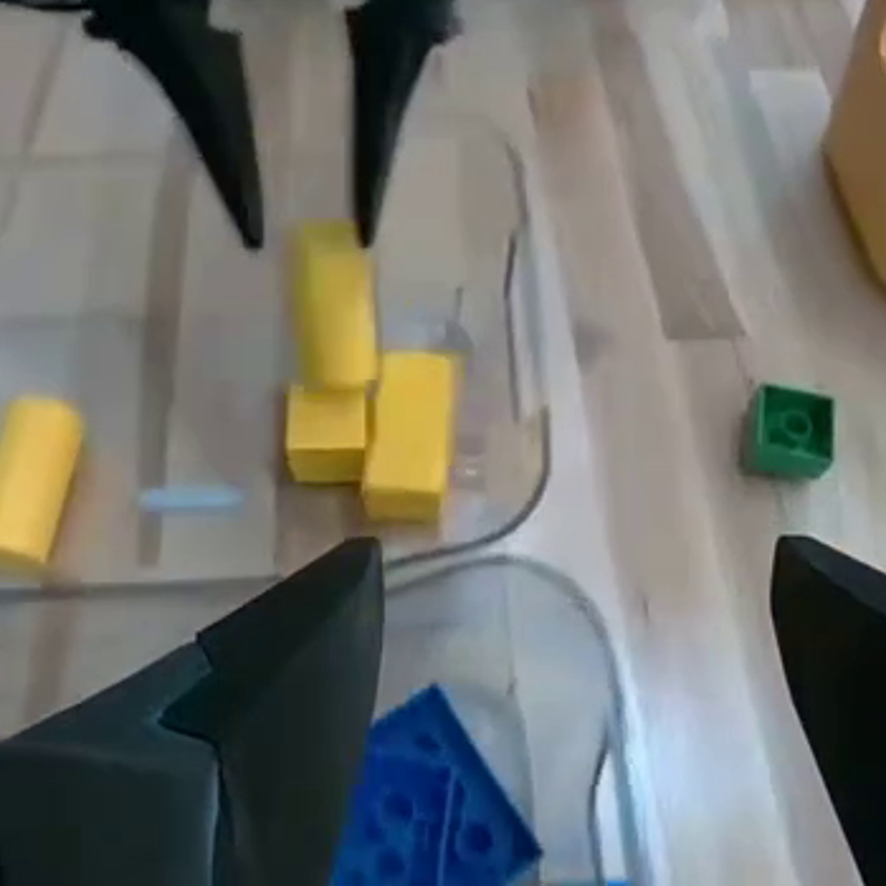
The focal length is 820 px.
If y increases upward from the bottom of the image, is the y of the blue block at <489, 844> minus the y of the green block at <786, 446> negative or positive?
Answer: negative
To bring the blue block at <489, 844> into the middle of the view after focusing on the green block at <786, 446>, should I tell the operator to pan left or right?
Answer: left
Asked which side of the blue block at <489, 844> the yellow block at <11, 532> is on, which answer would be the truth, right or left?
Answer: left
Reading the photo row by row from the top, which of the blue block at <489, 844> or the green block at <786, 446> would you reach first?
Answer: the green block
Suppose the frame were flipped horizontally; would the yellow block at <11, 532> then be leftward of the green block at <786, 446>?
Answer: no
